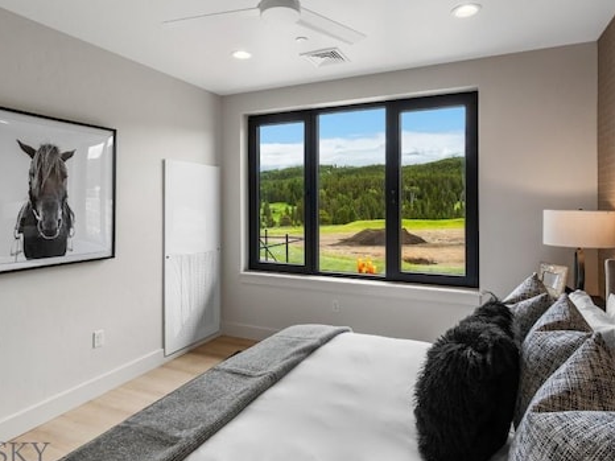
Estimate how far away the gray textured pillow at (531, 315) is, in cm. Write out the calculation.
Opposite edges: (549, 293), (514, 338)
Actual size ≈ 22.9 cm
Apparent size = √((549 - 514)² + (338 - 293)²) = 57 px
Focal length ≈ 410 px
Depth = focal length × actual size / apparent size = 410 × 22.9 / 57 = 164.7 cm
